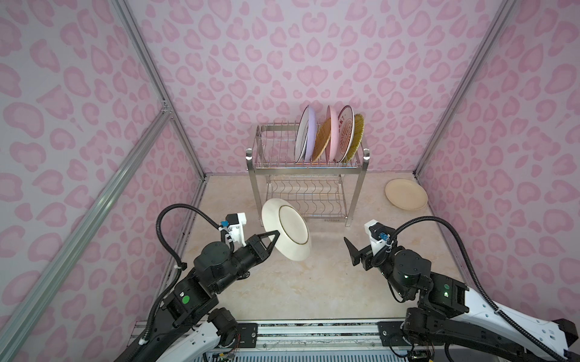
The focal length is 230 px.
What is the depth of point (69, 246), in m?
0.53
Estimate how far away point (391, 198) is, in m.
1.10
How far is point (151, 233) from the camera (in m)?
0.86
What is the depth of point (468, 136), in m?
0.91
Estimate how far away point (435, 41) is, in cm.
79.6
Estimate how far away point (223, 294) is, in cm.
83.7
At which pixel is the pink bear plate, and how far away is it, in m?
(330, 156), 0.744 m
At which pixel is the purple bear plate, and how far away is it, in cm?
(312, 125), 69.8 cm
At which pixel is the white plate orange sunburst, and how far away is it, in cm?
(345, 121), 82.3 cm
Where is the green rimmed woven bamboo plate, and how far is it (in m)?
(357, 142), 0.726 m
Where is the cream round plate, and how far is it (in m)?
(407, 195), 1.165 m
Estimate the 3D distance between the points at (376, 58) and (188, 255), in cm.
106.8
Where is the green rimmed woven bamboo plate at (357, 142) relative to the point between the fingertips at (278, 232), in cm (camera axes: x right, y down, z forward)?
24.6, -27.3, 9.4
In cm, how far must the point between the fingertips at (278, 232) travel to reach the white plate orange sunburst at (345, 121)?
47.6
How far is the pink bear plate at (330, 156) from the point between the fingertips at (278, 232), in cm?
30.4
